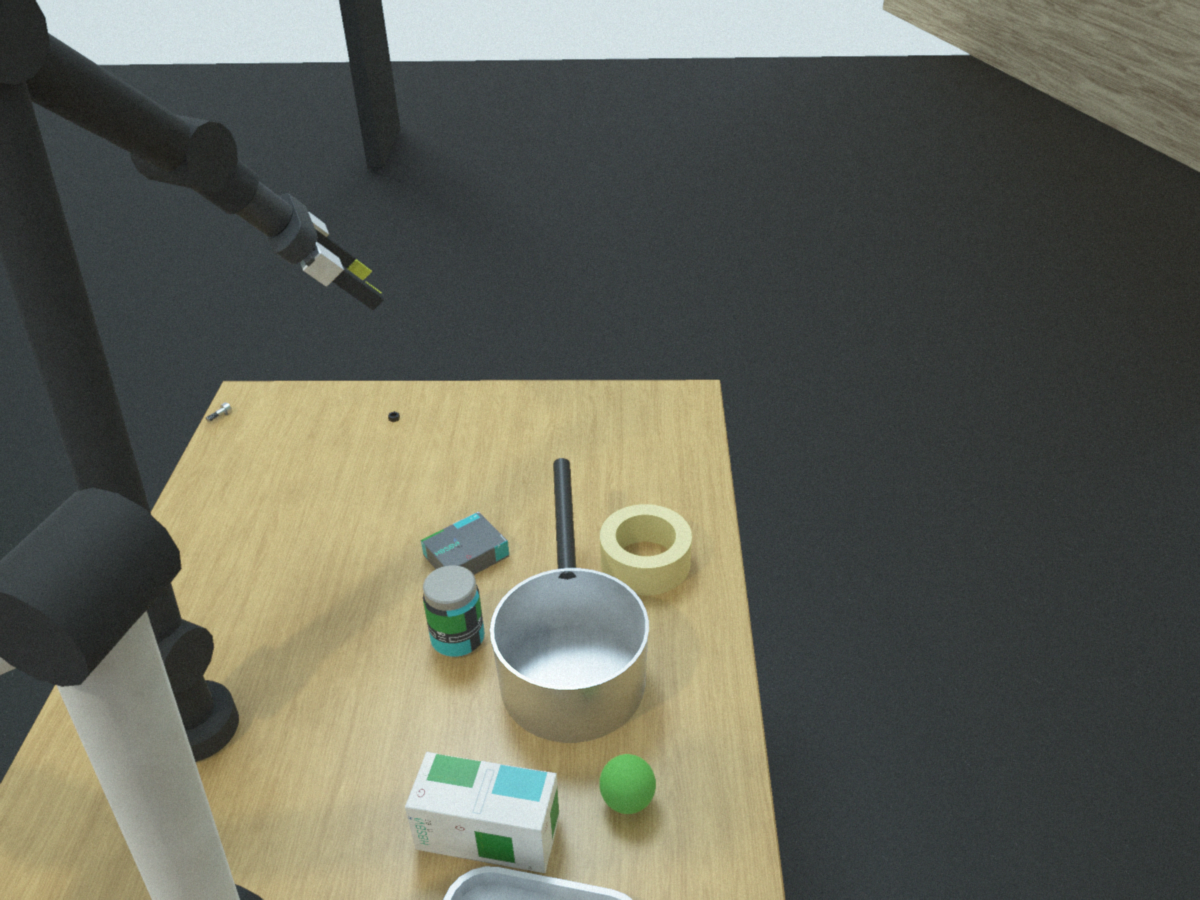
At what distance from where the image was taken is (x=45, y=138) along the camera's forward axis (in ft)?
14.669

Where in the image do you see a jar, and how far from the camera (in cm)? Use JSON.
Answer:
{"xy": [453, 611], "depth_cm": 111.4}

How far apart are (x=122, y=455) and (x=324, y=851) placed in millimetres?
430

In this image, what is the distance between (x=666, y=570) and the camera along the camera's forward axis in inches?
47.76

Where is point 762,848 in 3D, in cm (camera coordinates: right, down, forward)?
(15.8, 38.8, 97.1)

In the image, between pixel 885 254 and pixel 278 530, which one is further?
pixel 885 254

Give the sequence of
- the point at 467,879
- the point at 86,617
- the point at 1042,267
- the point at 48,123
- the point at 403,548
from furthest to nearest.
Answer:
the point at 48,123, the point at 1042,267, the point at 403,548, the point at 467,879, the point at 86,617

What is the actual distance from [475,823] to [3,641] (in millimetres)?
530

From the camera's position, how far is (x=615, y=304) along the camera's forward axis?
127.78 inches

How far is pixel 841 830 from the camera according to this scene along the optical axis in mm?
1790

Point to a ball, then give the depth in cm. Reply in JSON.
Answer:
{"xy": [627, 784], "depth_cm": 97.0}

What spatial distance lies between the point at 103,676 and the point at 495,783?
496 mm

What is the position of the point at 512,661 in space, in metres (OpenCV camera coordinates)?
(-0.101, 0.244, 1.151)

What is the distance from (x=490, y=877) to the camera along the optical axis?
3.072ft

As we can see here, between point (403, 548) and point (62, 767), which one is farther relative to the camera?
point (403, 548)

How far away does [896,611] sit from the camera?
219.4 centimetres

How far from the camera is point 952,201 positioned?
3.799m

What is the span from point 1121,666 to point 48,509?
2.525 meters

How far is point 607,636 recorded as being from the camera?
3.865 feet
